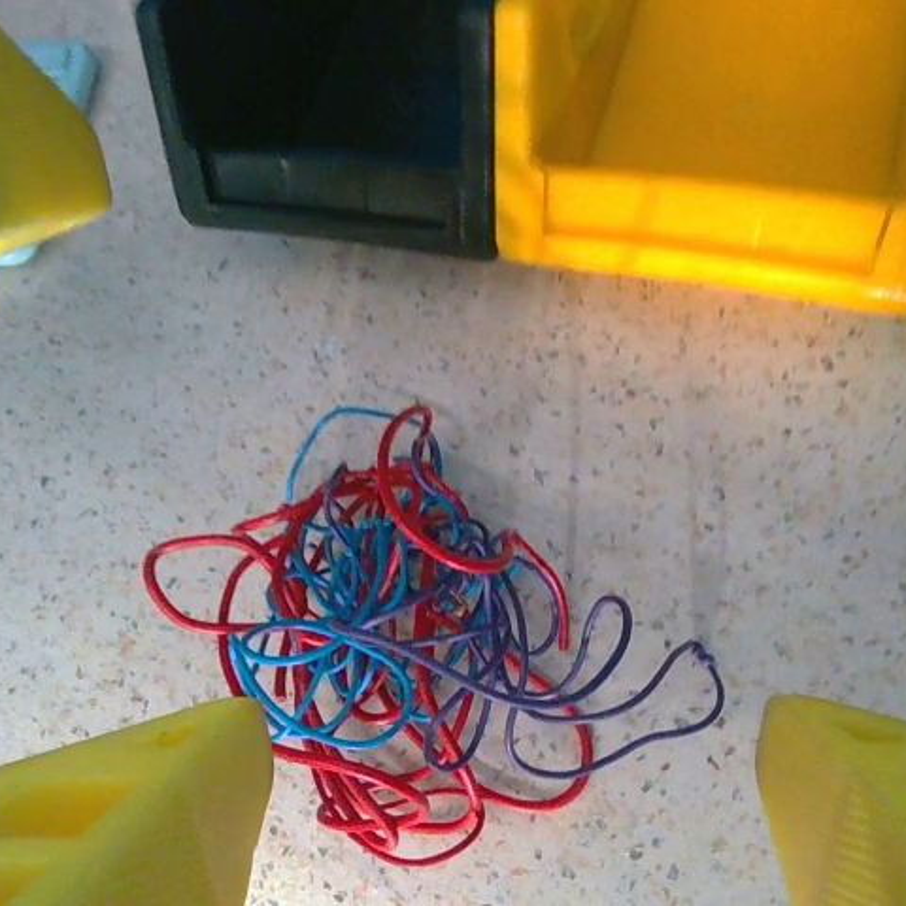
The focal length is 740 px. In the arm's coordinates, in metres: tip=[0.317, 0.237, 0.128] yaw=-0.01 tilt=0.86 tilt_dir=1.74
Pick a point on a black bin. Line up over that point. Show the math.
Black bin: at (333, 125)
Where the gripper would land: (600, 746)
Error right in the image: about -0.092 m
Error up in the image: about 0.232 m
Image right, in the arm's axes = (cos(yaw), sin(yaw)) = (cos(-0.01), sin(-0.01)) = (1.000, -0.010)
Image up, in the arm's axes = (-sin(yaw), cos(yaw)) = (0.010, 1.000)
Move = error right * image right + error up * image up = -0.092 * (1.000, -0.010) + 0.232 * (0.010, 1.000) = (-0.090, 0.233) m
New position = tip + move = (0.317, 0.237) + (-0.090, 0.233) = (0.227, 0.470) m
Length of the move = sqrt((-0.090)^2 + 0.233^2) = 0.250 m
Already lined up (within 0.02 m)? 0.250 >= 0.02, so no
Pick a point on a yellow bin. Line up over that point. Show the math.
Yellow bin: at (725, 151)
Where the gripper would land: (600, 746)
Error right in the image: about 0.054 m
Error up in the image: about 0.186 m
Image right, in the arm's axes = (cos(yaw), sin(yaw)) = (cos(-0.01), sin(-0.01)) = (1.000, -0.010)
Image up, in the arm's axes = (-sin(yaw), cos(yaw)) = (0.010, 1.000)
Move = error right * image right + error up * image up = 0.054 * (1.000, -0.010) + 0.186 * (0.010, 1.000) = (0.056, 0.185) m
New position = tip + move = (0.317, 0.237) + (0.056, 0.185) = (0.373, 0.422) m
Length of the move = sqrt(0.056^2 + 0.185^2) = 0.193 m
Already lined up (within 0.02 m)? 0.193 >= 0.02, so no
